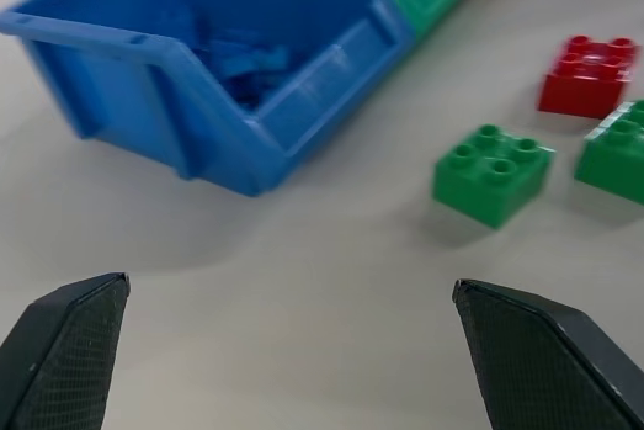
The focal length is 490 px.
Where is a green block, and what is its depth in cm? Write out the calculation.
Pixel: (493, 174)
Edge pixels: (451, 153), (535, 195)
Apparent span = √((535 − 451)² + (195 − 153)²) = 94 px
Real span ≈ 3.8 cm
Distance from the camera = focal length × real span ÷ apparent span = 490 × 3.8 ÷ 94 = 19.8 cm
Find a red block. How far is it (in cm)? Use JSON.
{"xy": [587, 79], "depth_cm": 21.3}
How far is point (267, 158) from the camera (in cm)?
20.4
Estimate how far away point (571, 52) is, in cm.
22.4
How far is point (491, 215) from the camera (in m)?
0.189
